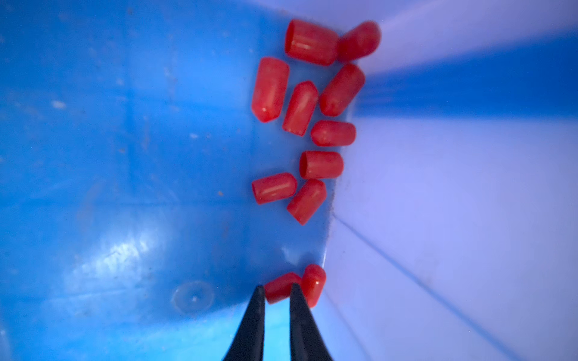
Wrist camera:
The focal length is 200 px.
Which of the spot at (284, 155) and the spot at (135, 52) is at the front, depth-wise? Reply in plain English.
Going with the spot at (135, 52).
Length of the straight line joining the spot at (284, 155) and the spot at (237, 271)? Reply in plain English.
It comes to 55 millimetres.
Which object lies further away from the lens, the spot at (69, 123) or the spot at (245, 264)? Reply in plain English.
The spot at (245, 264) is further.
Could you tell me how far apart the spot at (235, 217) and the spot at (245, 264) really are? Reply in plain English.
Straight line: 23 millimetres.
